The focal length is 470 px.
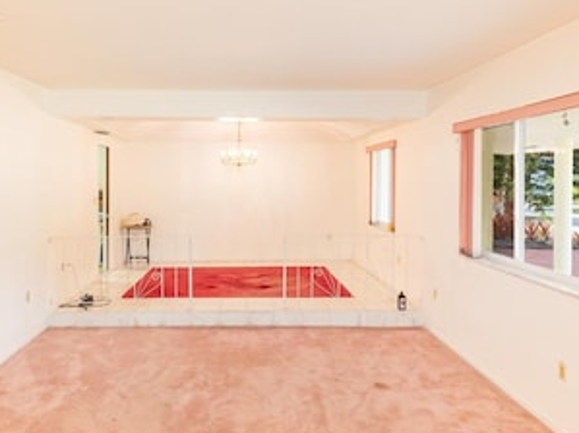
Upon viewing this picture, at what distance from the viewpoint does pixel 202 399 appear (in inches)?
141

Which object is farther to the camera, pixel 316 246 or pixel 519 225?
pixel 316 246

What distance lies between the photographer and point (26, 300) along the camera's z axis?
182 inches

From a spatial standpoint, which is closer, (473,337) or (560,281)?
(560,281)

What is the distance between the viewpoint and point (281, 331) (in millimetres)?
5200

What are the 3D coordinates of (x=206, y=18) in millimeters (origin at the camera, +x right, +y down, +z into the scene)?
(-507, -1196, 2701)

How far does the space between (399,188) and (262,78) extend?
2831 mm

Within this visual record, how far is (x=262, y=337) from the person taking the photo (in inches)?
197

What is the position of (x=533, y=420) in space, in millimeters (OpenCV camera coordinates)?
(1611, 1340, 3433)

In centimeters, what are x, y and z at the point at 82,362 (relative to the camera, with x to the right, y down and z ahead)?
(-187, 128, 422)

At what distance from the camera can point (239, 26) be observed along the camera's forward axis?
2864 millimetres

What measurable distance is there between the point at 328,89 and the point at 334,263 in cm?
427

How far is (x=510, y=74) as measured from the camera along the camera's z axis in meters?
3.72

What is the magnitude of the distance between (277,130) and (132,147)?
2.77 metres

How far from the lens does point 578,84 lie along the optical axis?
300 cm

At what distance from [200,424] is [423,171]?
3717 mm

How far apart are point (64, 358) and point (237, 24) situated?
3.36m

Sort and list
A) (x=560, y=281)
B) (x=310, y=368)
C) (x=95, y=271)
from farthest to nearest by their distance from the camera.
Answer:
(x=95, y=271) → (x=310, y=368) → (x=560, y=281)

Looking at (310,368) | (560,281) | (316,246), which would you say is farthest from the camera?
(316,246)

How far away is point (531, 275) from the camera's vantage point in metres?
3.73

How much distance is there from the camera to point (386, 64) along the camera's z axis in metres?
4.01

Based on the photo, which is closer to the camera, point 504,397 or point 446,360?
point 504,397

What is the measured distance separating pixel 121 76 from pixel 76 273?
9.69ft
